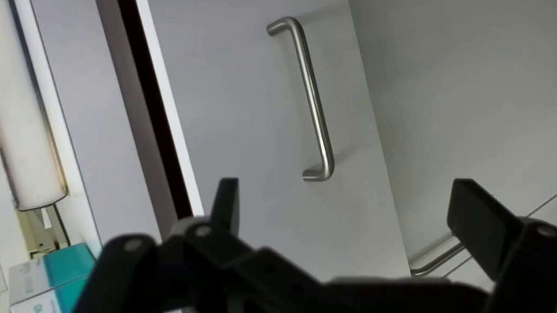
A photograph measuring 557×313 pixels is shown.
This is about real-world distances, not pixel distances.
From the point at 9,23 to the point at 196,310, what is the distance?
1.056ft

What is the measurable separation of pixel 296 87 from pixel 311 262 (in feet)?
0.39

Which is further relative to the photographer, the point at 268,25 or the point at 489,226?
the point at 268,25

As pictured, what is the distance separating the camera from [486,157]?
0.51 m

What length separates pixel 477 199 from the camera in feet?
0.46

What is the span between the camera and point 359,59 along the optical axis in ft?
0.98

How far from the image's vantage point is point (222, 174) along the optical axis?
0.767 ft

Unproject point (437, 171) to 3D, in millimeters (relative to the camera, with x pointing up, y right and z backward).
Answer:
(-17, 178, -445)

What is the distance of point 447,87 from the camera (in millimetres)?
471

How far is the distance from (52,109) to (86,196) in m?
0.08

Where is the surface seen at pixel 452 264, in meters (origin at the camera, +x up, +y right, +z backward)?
(-0.110, 0.178, -0.409)

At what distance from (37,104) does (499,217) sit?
1.135 ft

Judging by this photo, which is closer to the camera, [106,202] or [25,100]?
[106,202]

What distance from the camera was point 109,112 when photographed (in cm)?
25.2

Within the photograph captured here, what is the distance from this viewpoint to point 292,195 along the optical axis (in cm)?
26.0

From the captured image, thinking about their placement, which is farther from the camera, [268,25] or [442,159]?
[442,159]

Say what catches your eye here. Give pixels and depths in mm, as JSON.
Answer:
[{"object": "part-open drawer", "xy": [267, 125], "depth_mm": 252}]

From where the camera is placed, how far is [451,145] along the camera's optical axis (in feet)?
1.53
